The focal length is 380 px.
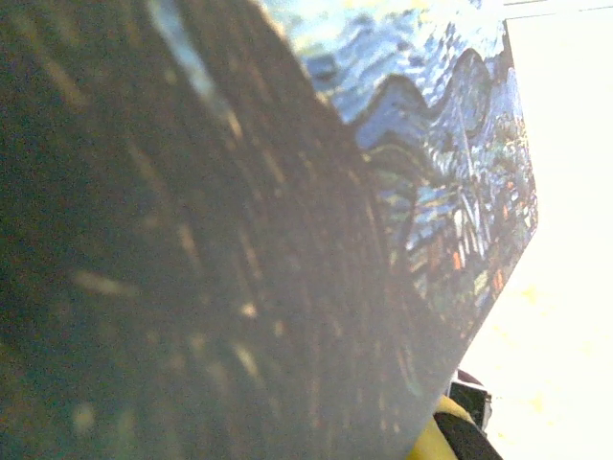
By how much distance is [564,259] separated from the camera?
50.6 centimetres

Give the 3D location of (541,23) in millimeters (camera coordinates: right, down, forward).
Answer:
(349, -301, 543)

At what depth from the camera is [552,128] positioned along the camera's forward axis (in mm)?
527

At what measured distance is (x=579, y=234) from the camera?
1.660ft

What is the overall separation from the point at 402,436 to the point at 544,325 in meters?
0.552

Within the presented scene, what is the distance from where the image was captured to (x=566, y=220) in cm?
51.1

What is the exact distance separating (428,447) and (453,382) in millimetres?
141

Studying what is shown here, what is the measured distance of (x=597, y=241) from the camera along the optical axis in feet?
1.644

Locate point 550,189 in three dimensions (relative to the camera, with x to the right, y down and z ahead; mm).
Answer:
(345, -58, 519)

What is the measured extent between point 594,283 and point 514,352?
5.46 inches

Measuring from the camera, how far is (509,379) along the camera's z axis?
0.502m

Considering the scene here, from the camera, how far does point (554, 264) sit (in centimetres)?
50.8

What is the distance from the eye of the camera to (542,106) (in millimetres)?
532

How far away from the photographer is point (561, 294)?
1.646 feet

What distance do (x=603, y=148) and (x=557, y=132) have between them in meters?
0.061

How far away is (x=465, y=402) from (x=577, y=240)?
0.450m

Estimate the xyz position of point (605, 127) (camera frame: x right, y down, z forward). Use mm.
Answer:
(419, -142, 514)
